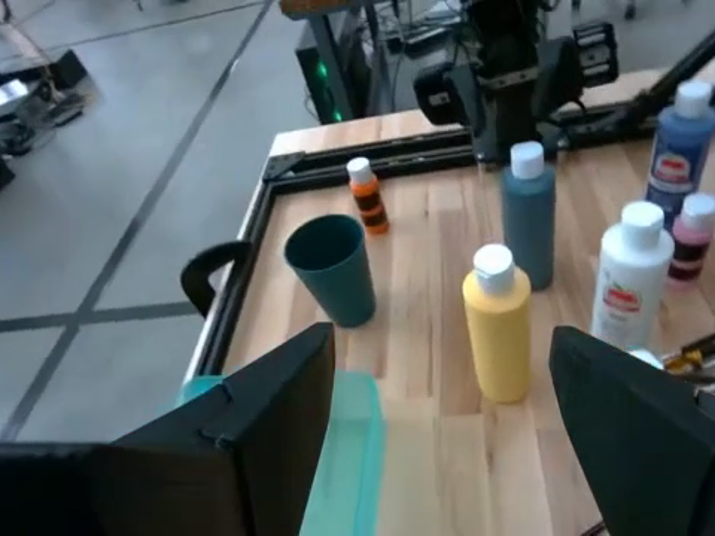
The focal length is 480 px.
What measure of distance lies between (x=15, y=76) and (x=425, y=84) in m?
4.396

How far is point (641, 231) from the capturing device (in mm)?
317

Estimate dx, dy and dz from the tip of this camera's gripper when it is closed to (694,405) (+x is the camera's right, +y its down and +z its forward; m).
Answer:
(0.028, 0.000, -0.044)

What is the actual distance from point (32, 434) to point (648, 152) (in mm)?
1937

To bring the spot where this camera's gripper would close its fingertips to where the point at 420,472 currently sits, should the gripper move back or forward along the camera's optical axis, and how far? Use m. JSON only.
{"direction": "forward", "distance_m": 0.295}

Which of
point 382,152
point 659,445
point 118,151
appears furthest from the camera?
point 118,151

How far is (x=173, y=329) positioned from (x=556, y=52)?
1725 millimetres

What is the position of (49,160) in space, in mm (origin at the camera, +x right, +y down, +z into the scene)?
(-1940, -684, 3240)

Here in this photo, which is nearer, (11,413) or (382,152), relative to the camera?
(382,152)

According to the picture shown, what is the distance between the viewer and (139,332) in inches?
74.04

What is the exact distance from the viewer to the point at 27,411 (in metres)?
1.754

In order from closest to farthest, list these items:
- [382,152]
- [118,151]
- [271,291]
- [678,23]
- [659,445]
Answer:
[659,445]
[271,291]
[382,152]
[678,23]
[118,151]

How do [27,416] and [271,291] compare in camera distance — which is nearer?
[271,291]

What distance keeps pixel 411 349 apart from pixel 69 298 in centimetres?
209.5

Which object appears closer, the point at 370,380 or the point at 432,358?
the point at 370,380

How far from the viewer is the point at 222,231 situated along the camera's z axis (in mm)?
2221

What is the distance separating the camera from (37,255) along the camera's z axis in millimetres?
2470

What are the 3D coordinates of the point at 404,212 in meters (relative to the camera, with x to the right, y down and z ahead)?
(0.064, -0.075, 0.648)

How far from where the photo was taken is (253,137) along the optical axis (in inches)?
108.70

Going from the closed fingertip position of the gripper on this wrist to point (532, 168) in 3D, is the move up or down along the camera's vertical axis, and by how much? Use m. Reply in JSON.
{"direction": "up", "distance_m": 0.105}

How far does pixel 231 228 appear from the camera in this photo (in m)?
2.223

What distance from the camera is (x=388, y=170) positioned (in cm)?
70.6

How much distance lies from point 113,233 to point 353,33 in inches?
58.18

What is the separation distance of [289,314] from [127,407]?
1.329 meters

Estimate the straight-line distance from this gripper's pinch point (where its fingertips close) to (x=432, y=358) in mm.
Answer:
381

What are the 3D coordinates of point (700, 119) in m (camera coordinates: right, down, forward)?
(0.309, -0.134, 0.405)

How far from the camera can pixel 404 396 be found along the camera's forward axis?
1.498ft
